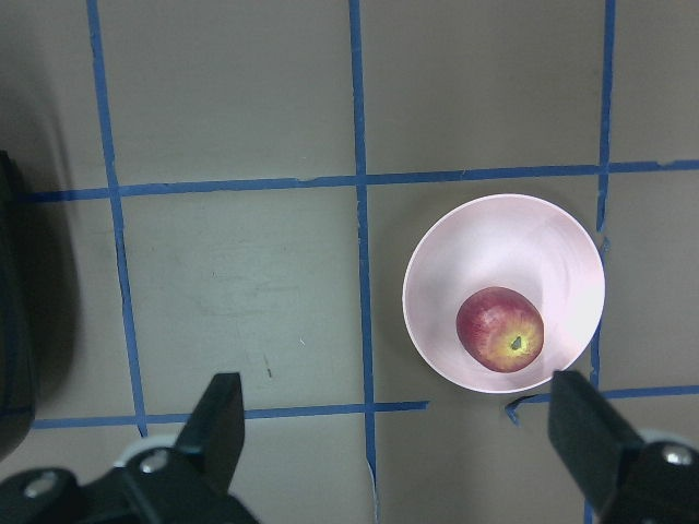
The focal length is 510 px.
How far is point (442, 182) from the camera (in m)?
0.501
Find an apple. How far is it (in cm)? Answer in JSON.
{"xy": [498, 322], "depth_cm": 45.1}
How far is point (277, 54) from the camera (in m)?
0.476
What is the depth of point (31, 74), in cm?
47.2
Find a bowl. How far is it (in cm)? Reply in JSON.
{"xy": [518, 242], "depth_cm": 50.8}
